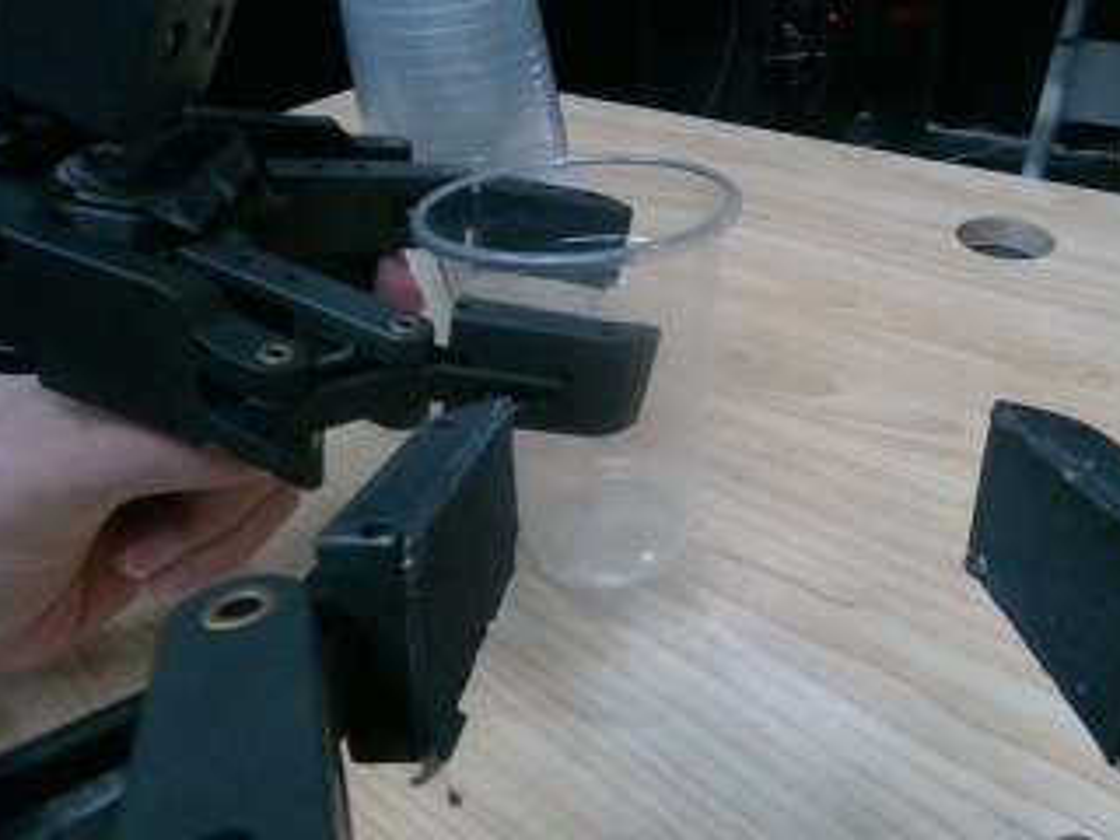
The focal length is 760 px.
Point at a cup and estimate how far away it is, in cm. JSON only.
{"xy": [446, 57], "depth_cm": 20.0}
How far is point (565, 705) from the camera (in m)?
0.205
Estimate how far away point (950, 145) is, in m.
1.954
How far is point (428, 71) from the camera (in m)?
0.202
